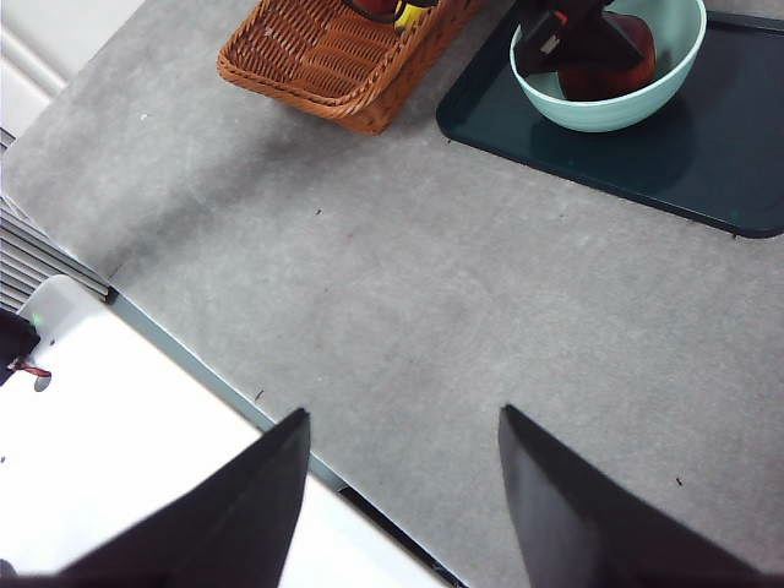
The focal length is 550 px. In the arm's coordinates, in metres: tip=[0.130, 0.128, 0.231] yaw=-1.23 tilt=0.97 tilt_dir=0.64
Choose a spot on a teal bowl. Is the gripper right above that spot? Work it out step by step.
Teal bowl: pixel (676, 21)
Spot straight below the gripper: (558, 540)
Error right in the image ≈ 0.124 m
Error up in the image ≈ 0.301 m
Image right, in the arm's axes = (cos(yaw), sin(yaw)) = (cos(-1.23), sin(-1.23)) = (0.334, -0.942)
Image up, in the arm's axes = (-sin(yaw), cos(yaw)) = (0.942, 0.334)
Move = error right × image right + error up × image up = 0.124 × (0.334, -0.942) + 0.301 × (0.942, 0.334) = (0.325, -0.016) m
Goal = tip + move = (0.130, 0.128) + (0.325, -0.016) = (0.455, 0.112) m
Distance to move = √(0.325² + (-0.016)²) = 0.325 m
Lined up (within 0.02 m)? 0.325 ≥ 0.02, so no
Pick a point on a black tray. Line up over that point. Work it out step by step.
Black tray: pixel (703, 162)
Spot straight below the gripper: (558, 540)
Error right in the image ≈ 0.121 m
Error up in the image ≈ 0.217 m
Image right, in the arm's axes = (cos(yaw), sin(yaw)) = (cos(-1.23), sin(-1.23)) = (0.334, -0.942)
Image up, in the arm's axes = (-sin(yaw), cos(yaw)) = (0.942, 0.334)
Move = error right × image right + error up × image up = 0.121 × (0.334, -0.942) + 0.217 × (0.942, 0.334) = (0.245, -0.042) m
Goal = tip + move = (0.130, 0.128) + (0.245, -0.042) = (0.375, 0.086) m
Distance to move = √(0.245² + (-0.042)²) = 0.249 m
Lined up before the move (within 0.02 m)? 0.249 ≥ 0.02, so no
